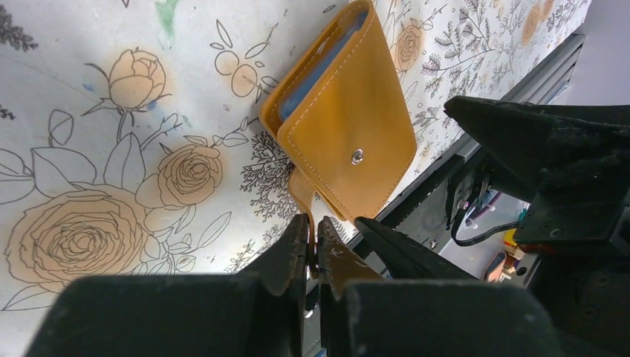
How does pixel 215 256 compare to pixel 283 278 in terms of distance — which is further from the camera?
pixel 215 256

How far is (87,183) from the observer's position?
0.332 feet

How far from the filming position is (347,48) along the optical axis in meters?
0.13

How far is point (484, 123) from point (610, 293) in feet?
0.32

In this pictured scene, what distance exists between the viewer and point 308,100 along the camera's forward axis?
0.13 metres

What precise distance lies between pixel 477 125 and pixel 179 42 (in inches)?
6.25

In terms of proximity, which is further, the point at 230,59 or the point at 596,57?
the point at 596,57

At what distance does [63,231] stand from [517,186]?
0.39 m

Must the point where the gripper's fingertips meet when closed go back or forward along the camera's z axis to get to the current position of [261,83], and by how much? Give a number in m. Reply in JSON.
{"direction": "back", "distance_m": 0.018}

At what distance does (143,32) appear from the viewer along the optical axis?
0.10 metres

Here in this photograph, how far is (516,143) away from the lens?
0.17 metres

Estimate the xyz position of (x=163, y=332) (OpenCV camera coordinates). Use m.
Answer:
(-0.015, 0.014, 0.030)

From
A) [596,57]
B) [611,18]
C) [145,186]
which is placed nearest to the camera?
[145,186]

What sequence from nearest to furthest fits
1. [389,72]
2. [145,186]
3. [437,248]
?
[145,186] → [389,72] → [437,248]

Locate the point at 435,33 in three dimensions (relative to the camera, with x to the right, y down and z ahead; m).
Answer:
(0.078, -0.097, 0.207)

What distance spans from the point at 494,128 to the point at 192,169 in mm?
158

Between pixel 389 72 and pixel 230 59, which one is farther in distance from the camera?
pixel 389 72

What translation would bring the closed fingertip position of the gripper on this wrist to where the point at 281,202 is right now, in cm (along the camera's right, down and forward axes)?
(-1.6, -0.8, 1.8)

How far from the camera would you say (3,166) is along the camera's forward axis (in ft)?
0.28

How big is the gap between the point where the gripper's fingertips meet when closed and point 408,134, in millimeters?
92

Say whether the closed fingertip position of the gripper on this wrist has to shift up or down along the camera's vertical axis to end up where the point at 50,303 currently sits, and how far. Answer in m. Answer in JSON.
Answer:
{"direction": "down", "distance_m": 0.022}

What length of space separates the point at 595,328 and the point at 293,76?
0.507 ft

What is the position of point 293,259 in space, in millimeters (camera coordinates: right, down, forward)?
(-7, 22, 90)

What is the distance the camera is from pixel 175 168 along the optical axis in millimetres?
120

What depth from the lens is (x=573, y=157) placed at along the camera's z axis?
0.16 m

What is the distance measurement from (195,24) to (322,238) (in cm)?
8.3

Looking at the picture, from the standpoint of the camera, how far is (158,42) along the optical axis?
0.10m
